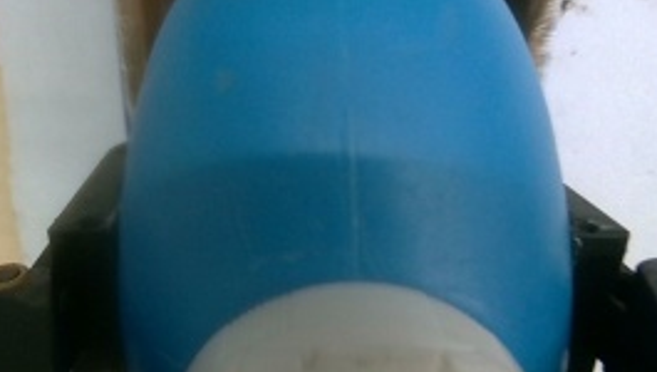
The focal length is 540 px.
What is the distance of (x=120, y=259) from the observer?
0.244 ft

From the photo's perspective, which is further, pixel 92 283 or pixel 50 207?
pixel 50 207

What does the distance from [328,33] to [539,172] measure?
0.034 m

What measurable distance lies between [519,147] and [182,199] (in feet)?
0.149

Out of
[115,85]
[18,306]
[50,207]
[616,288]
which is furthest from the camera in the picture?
[50,207]

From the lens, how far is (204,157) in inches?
2.70

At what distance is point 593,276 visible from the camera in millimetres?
85

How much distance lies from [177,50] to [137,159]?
1.7 centimetres

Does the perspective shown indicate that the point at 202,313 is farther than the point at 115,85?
No

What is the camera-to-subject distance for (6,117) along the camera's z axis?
309 mm

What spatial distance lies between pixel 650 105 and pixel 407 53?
0.284 m

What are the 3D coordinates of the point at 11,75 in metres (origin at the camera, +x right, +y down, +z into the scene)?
(-0.191, -0.066, 0.299)

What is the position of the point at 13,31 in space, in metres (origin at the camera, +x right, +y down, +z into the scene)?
(-0.185, -0.091, 0.290)

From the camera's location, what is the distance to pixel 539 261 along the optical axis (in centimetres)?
7.5

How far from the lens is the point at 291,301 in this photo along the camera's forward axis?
2.47 inches

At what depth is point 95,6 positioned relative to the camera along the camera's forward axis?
0.945 ft

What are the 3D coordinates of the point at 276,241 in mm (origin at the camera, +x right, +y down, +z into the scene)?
(-7, 7, 66)

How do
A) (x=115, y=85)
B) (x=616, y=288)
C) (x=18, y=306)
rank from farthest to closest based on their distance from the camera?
1. (x=115, y=85)
2. (x=616, y=288)
3. (x=18, y=306)

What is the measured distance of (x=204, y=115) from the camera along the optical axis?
0.070 m

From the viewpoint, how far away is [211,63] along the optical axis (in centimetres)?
7.2

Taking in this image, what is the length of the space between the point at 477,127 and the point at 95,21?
280 mm
